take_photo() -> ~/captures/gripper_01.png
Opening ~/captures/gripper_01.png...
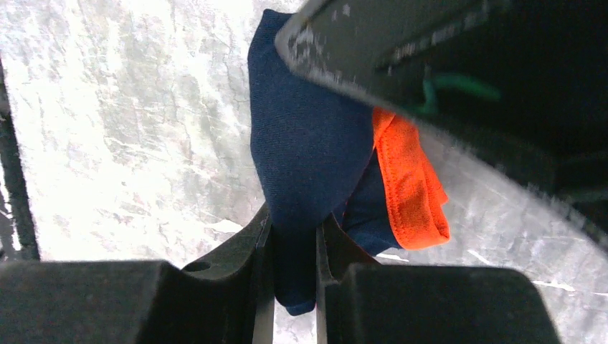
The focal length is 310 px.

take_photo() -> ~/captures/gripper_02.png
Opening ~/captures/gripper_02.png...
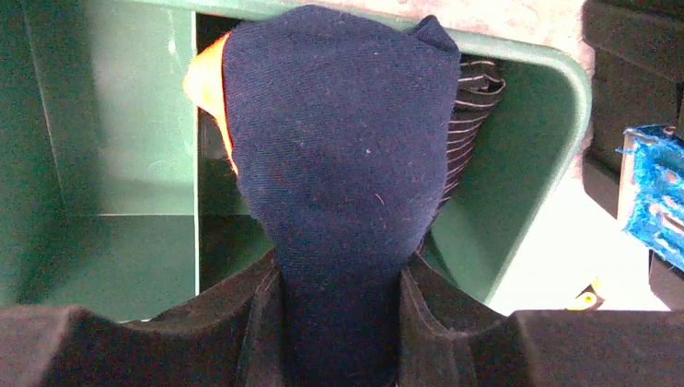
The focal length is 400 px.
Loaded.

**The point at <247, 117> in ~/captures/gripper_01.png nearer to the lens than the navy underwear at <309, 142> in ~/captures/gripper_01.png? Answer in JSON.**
{"result": false}

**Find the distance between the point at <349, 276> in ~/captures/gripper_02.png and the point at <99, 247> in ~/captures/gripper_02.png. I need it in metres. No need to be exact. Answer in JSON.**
{"result_m": 0.14}

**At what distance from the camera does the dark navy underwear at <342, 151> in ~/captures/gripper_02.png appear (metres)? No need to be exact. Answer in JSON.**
{"result_m": 0.09}

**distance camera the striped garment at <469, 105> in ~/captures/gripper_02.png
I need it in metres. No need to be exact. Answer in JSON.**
{"result_m": 0.14}

